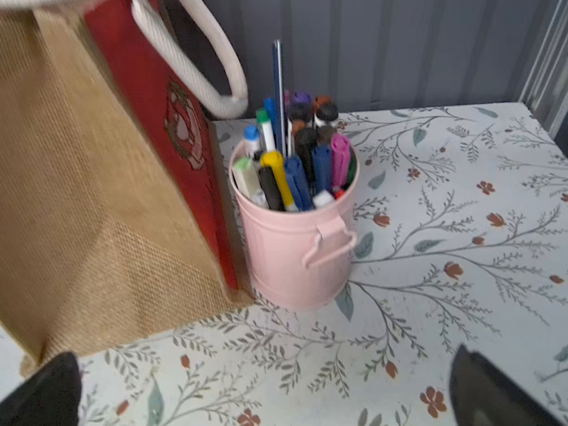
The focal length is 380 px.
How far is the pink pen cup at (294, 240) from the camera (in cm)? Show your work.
Actual size ≈ 8.2 cm
Endpoints: (244, 236), (355, 245)
Apparent size = √((355 − 244)² + (245 − 236)²) = 111 px
Distance = focal length × actual size / apparent size = 380 × 8.2 / 111 = 28.1 cm
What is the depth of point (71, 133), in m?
0.230
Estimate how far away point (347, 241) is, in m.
0.272
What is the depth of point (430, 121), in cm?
48.5
